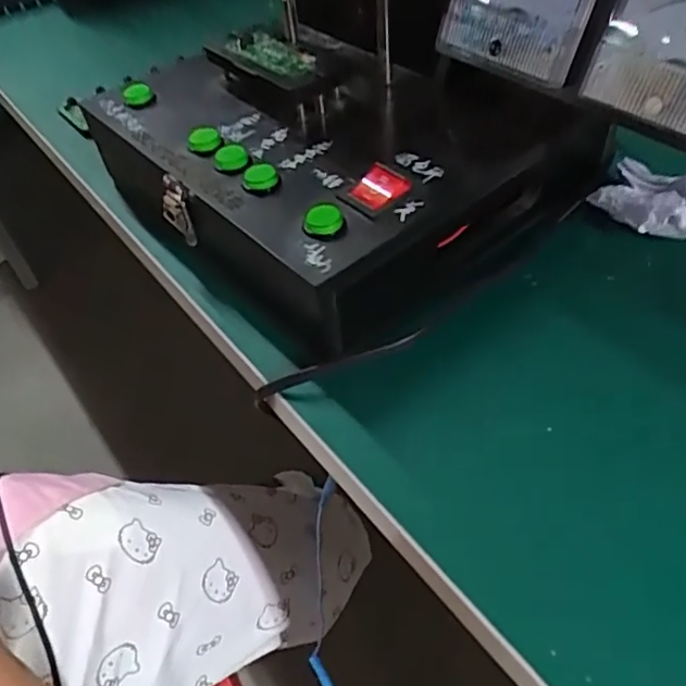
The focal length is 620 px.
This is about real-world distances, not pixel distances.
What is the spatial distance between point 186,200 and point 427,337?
132 millimetres

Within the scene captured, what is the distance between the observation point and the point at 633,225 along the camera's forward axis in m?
0.311

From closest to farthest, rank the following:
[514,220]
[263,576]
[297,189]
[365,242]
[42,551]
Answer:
1. [365,242]
2. [297,189]
3. [514,220]
4. [42,551]
5. [263,576]

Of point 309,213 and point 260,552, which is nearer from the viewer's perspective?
point 309,213

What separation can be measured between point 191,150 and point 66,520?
0.265 meters

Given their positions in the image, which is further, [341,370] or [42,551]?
[42,551]

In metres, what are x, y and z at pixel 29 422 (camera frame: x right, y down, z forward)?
(-0.626, 0.159, 1.240)

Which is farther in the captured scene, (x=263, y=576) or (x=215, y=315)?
(x=263, y=576)

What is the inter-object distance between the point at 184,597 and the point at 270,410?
0.724ft

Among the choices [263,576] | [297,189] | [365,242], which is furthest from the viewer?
[263,576]

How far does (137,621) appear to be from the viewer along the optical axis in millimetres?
415

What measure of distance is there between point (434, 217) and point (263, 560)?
1.101ft

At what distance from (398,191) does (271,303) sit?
80mm

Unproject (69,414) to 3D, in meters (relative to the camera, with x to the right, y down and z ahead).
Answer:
(-0.554, 0.145, 1.252)

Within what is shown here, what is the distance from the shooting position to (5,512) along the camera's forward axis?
0.401 m

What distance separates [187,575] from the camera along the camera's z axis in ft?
1.447

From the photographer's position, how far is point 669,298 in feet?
0.934

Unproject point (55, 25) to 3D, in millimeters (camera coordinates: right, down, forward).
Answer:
(-254, -281, 552)

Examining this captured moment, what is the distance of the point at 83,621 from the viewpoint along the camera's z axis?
39.5cm

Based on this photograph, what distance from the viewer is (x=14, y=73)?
0.494 m

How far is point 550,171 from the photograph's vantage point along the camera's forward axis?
0.309 meters

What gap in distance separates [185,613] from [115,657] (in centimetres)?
5.2

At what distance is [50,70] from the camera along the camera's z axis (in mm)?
495
